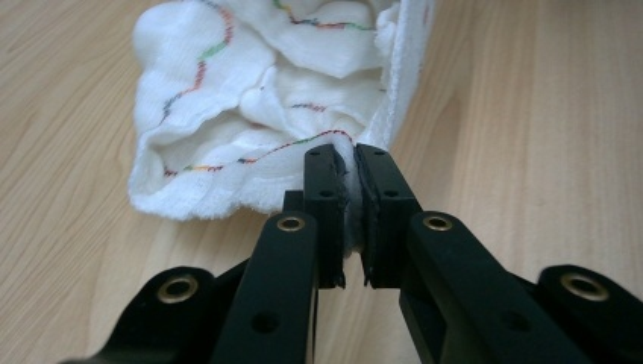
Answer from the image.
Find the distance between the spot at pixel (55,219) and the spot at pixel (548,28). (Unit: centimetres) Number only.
29.7

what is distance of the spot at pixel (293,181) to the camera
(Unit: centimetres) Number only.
10.6

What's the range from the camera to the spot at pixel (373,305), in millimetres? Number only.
130

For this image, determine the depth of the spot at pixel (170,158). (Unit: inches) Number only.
5.2

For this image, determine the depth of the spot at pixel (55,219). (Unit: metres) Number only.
0.160

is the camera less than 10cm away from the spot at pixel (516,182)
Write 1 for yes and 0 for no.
0

